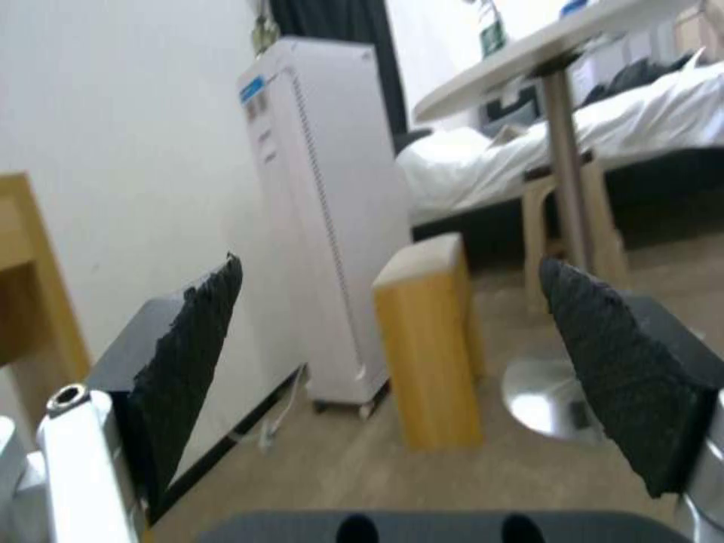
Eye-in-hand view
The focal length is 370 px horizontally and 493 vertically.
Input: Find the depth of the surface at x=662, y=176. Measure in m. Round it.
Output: ~1.64 meters
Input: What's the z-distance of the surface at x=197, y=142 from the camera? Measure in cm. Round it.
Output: ~153 centimeters
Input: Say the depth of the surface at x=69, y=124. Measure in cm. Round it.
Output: ~120 centimeters
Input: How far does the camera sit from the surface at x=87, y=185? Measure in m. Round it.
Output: ~1.22 meters
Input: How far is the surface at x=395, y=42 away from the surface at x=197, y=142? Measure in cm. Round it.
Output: ~207 centimeters
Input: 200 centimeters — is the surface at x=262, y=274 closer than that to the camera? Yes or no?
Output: yes
